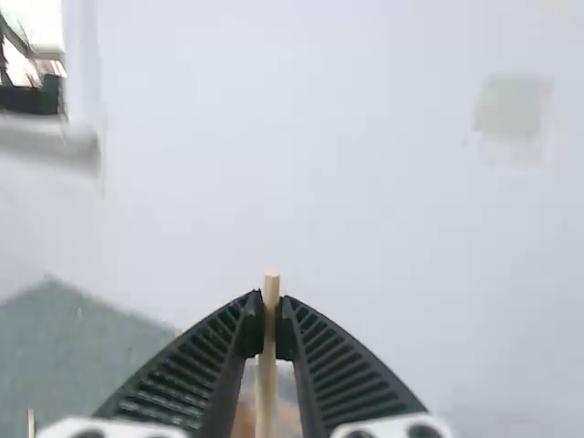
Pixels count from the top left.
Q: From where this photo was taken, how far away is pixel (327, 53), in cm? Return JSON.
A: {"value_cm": 42.6}
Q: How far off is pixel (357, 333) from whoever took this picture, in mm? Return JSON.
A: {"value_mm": 505}
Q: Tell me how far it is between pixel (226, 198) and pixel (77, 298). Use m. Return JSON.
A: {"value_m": 0.322}
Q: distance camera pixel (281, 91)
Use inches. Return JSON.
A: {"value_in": 18.1}
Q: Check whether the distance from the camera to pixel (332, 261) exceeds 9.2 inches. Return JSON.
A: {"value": true}
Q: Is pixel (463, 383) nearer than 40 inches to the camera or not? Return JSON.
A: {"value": true}
